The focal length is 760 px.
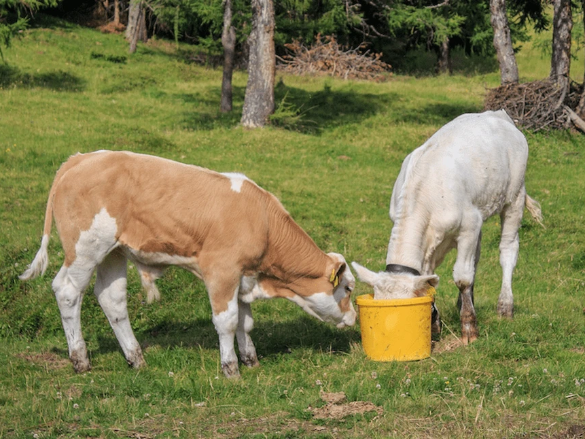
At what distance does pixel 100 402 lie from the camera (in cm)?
613

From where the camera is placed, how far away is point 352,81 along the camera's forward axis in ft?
99.6

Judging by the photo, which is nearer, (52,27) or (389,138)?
(389,138)

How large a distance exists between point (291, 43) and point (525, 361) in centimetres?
2895

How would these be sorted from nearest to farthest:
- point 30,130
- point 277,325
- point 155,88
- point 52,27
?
point 277,325 → point 30,130 → point 155,88 → point 52,27

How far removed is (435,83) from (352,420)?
87.5 ft

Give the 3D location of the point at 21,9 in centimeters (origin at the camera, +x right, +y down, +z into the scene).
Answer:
(-1312, -1018, 3659)

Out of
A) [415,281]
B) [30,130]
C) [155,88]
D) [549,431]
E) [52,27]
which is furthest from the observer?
[52,27]

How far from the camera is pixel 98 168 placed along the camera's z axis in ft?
23.7

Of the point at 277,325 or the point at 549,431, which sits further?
the point at 277,325

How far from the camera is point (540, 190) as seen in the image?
51.1ft

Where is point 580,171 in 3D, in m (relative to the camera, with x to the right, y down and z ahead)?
(6.58, -1.09, 17.36)

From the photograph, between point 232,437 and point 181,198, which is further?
point 181,198

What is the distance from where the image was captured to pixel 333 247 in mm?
12036

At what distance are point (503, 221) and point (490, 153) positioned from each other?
1222 millimetres

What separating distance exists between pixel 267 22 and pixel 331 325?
1368 cm

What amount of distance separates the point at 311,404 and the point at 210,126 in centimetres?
1611

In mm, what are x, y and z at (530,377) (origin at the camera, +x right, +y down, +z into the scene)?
(2025, 1341, 6448)

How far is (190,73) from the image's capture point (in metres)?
30.0

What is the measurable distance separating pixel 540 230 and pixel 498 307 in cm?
449

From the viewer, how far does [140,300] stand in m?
10.1

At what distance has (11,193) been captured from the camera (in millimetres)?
14033

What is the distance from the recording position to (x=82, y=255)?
282 inches
